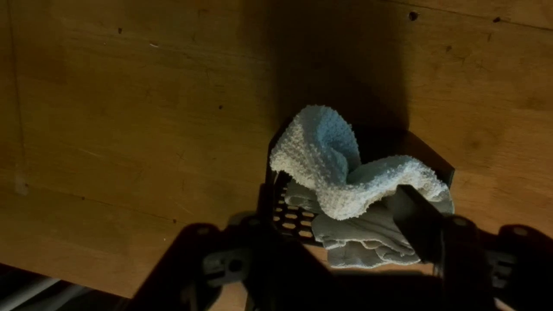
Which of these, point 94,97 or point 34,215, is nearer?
point 94,97

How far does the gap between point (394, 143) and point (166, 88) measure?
0.264 metres

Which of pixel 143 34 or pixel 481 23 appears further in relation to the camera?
pixel 143 34

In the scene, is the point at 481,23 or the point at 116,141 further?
the point at 116,141

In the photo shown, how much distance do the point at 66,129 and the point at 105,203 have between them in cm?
11.0

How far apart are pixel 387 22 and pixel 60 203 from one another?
1.591ft

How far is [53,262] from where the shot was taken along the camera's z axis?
1.593 ft

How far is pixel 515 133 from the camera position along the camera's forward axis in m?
0.334

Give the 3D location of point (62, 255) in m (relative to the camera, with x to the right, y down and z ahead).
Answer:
(-0.325, 0.148, 0.478)

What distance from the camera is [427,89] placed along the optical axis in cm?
33.4

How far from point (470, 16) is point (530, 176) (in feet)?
0.604

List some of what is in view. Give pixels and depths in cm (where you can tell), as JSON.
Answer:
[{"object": "towel", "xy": [332, 189], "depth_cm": 18.3}, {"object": "dark basket", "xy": [427, 149]}]

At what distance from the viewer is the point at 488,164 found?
1.139ft

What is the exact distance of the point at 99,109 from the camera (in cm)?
40.0

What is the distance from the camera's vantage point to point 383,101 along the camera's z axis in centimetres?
34.4

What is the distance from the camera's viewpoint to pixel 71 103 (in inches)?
15.86

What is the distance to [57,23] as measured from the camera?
0.375m

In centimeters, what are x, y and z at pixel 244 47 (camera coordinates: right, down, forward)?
(-3.7, -12.1, 35.0)
